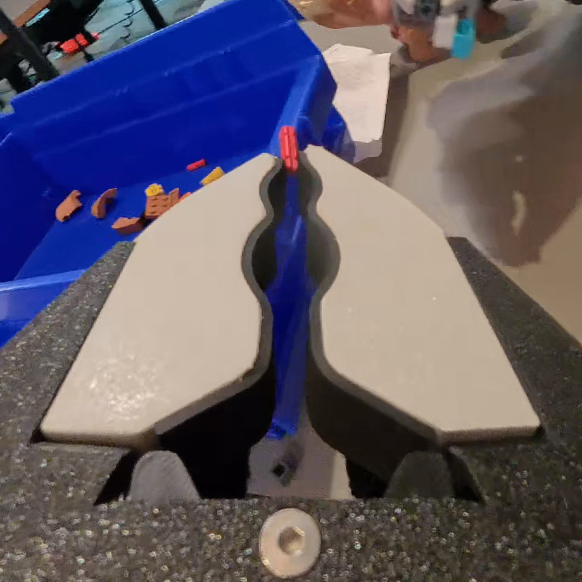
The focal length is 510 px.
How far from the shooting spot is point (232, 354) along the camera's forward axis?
0.251ft

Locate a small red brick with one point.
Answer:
[288, 145]

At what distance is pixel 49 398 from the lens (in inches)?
2.82

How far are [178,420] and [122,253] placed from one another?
0.121 feet

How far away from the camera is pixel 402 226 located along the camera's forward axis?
0.098m

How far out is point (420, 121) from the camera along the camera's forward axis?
1.249 feet

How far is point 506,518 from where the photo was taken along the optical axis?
0.057m

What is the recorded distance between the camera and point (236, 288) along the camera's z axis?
86 millimetres

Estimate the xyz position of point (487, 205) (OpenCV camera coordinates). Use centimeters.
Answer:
(12.1, -5.6, 31.0)

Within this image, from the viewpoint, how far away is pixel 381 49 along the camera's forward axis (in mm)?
470

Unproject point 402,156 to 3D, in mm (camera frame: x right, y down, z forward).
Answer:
(83, -103, 365)

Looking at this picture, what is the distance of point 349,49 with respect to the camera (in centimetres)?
48.2
